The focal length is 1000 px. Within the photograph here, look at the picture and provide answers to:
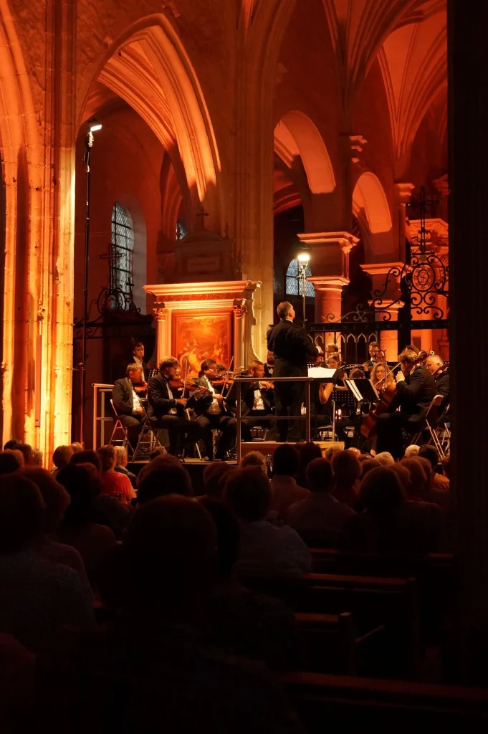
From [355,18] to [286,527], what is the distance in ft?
61.9

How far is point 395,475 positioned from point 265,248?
1340 cm

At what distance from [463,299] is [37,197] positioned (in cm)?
973

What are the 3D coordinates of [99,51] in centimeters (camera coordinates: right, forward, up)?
(-205, 1415, 448)

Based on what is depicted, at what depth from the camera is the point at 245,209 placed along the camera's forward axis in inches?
692

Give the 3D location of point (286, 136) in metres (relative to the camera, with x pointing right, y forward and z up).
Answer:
(0.99, 22.89, 5.29)

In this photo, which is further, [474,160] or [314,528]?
[314,528]

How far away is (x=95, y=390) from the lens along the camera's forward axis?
13.3m

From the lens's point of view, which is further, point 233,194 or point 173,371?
point 233,194

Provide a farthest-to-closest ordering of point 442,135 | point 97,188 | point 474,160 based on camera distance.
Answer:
1. point 442,135
2. point 97,188
3. point 474,160

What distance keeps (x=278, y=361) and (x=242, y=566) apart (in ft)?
25.0

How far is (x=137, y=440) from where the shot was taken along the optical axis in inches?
493

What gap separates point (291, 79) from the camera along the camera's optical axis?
64.9 feet

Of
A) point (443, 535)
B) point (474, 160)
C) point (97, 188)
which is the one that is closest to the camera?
point (474, 160)

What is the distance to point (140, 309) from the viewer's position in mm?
23047

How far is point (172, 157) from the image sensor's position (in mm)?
18422

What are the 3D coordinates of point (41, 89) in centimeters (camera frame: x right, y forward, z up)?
(-263, 1297, 361)

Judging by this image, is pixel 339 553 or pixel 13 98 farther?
pixel 13 98

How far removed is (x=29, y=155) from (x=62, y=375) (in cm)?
288

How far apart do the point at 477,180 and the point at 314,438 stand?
381 inches

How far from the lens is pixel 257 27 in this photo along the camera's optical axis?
17781 millimetres

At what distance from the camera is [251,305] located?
1700cm

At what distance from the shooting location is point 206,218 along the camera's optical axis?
1738cm
